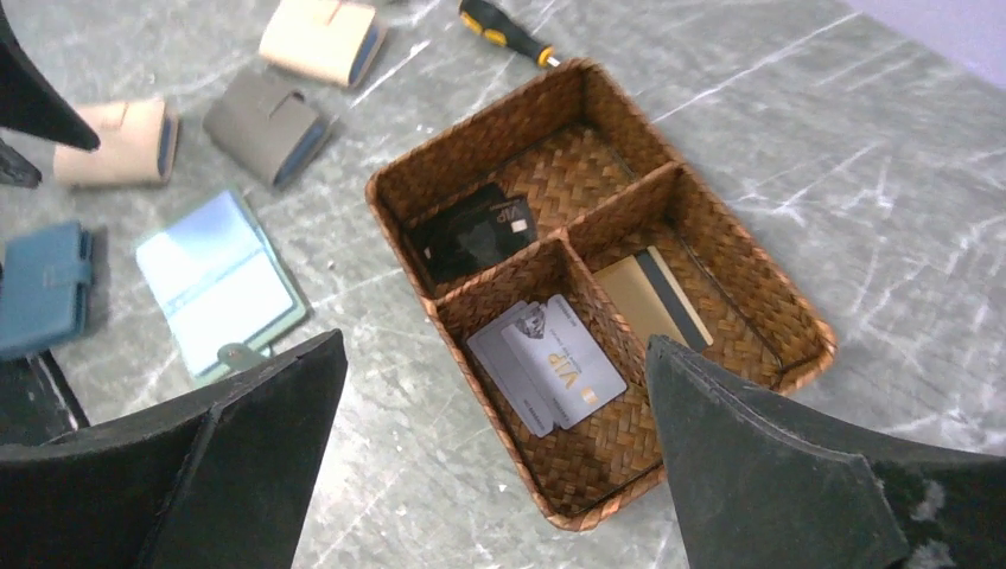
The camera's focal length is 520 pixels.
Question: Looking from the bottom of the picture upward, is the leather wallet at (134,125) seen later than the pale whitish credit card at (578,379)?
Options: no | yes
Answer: yes

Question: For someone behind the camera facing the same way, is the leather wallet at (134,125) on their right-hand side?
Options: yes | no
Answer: no

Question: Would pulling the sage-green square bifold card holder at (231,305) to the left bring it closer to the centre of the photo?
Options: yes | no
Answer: no

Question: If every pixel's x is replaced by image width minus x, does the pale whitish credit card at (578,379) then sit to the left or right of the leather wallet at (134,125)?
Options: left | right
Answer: left

